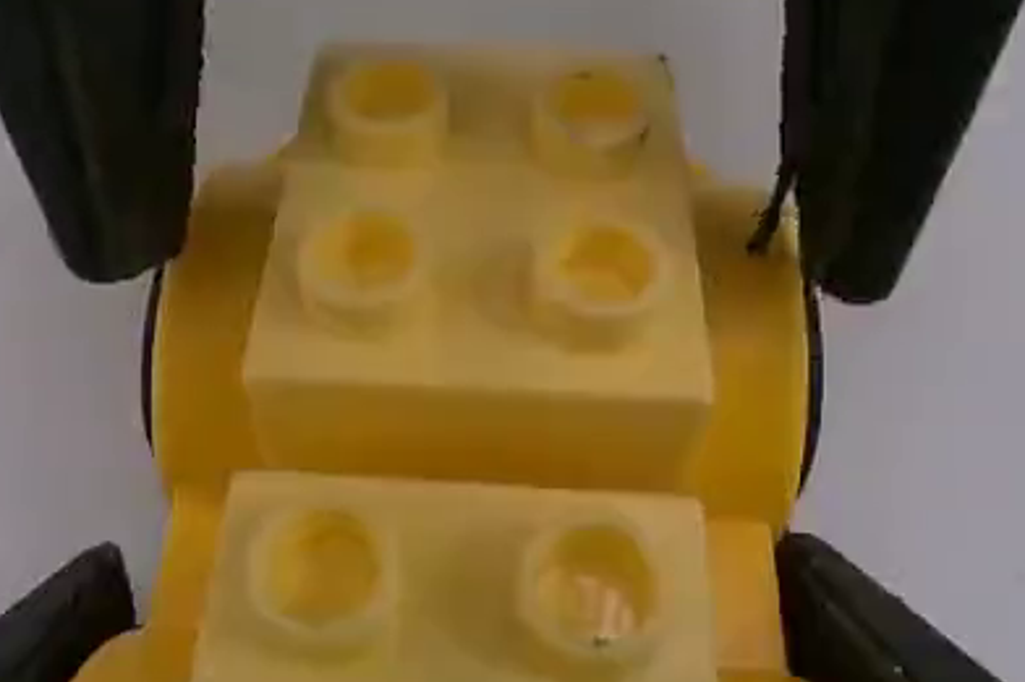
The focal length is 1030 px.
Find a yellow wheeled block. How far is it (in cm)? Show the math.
Position in the image: (466, 662)
Endpoints: (197, 658), (712, 658)
Apparent size = 712 − 197 = 515 px
Actual size ≈ 3.2 cm
Distance from the camera = focal length × actual size ÷ apparent size = 1030 × 3.2 ÷ 515 = 6.4 cm
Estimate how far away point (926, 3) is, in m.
0.061
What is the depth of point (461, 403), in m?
0.071
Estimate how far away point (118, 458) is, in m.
0.112
